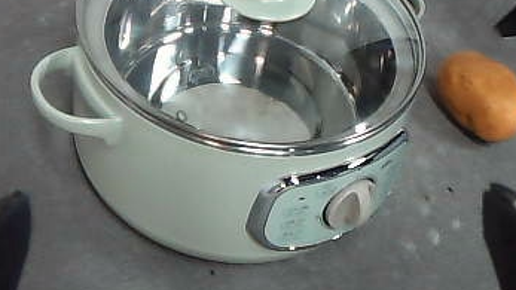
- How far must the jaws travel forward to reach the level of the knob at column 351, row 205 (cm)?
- Looks like 25.3cm.
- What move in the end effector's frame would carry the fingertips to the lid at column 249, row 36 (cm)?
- You'd move 0.7cm left, 9.8cm down and 43.1cm forward.
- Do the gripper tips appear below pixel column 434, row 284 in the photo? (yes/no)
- No.
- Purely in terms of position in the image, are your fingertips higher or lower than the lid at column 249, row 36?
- The fingertips are lower in the image.
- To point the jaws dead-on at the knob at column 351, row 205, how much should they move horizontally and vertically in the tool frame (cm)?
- Move the gripper 5.9cm right and 15.4cm down.
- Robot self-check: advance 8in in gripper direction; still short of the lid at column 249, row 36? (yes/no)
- yes
